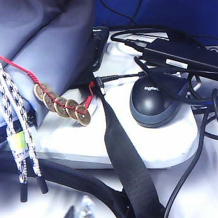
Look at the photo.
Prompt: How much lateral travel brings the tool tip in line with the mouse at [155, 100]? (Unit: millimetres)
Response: I'd say 60 mm right.

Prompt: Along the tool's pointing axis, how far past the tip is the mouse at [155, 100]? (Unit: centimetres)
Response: I'd say 20.4 cm.

